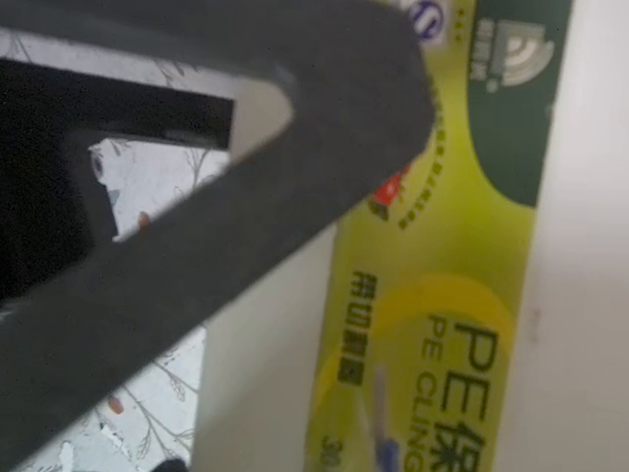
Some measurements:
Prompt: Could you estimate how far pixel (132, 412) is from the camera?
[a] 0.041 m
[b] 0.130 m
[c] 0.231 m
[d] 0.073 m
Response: c

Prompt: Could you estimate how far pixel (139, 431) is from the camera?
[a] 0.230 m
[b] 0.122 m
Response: a

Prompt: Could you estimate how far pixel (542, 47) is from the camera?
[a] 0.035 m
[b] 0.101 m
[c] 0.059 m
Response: c

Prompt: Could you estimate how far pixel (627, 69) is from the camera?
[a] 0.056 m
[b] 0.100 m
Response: a

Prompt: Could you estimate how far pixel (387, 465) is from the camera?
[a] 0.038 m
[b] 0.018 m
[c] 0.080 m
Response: c

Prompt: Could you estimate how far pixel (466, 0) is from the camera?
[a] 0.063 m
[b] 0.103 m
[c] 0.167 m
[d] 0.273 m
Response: a

